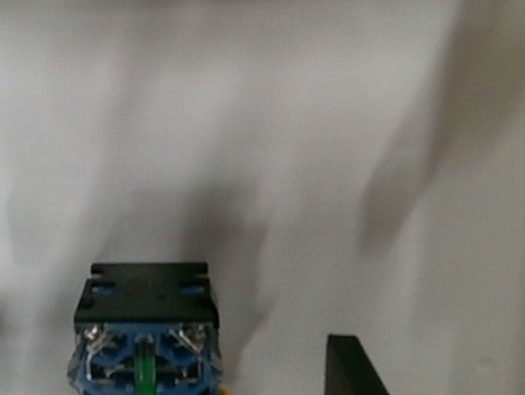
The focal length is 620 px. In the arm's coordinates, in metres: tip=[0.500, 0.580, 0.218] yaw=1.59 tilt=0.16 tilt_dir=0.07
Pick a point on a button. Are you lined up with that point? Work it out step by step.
Button: at (143, 359)
Going straight down, the gripper lands at: (149, 346)
Error right in the image ≈ 0.000 m
Error up in the image ≈ 0.009 m (measured parallel to the ground, though from here the point appears below the landing spot)
Image right, in the arm's axes = (cos(yaw), sin(yaw)) = (cos(1.59), sin(1.59)) = (-0.019, 1.000)
Image up, in the arm's axes = (-sin(yaw), cos(yaw)) = (-1.000, -0.019)
Move = error right * image right + error up * image up = 0.000 * (-0.019, 1.000) + 0.009 * (-1.000, -0.019) = (-0.009, 0.000) m
Goal = tip + move = (0.500, 0.580) + (-0.009, 0.000) = (0.491, 0.580) m
Distance to move = sqrt((-0.009)^2 + 0.000^2) = 0.009 m
Lined up (within 0.02 m)? 0.009 < 0.02, so yes
